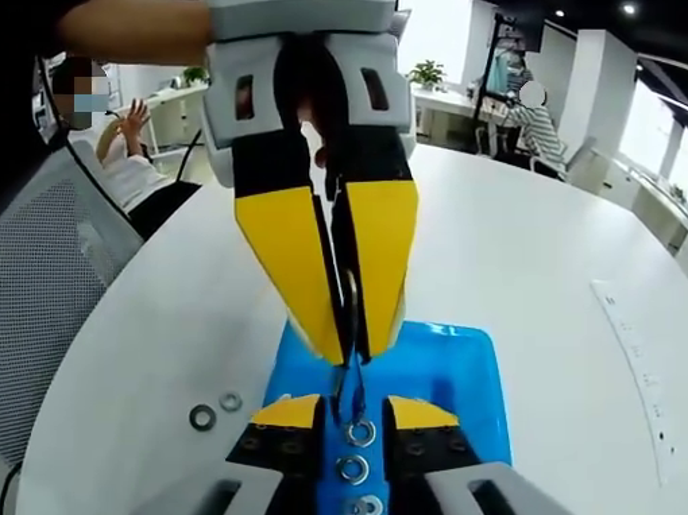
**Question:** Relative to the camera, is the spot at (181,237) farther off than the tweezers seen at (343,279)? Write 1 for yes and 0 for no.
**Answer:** 1

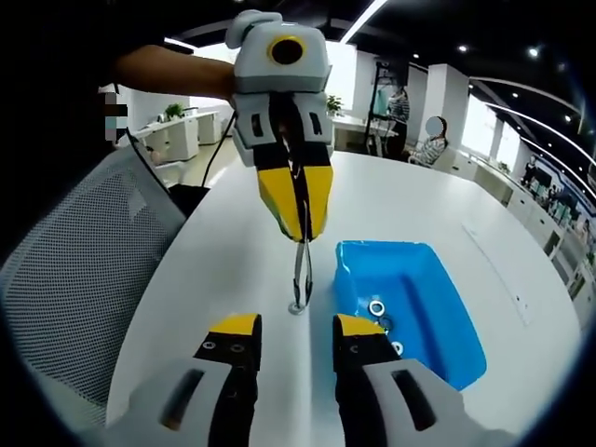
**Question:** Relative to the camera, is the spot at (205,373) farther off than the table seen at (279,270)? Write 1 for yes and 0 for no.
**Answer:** 0

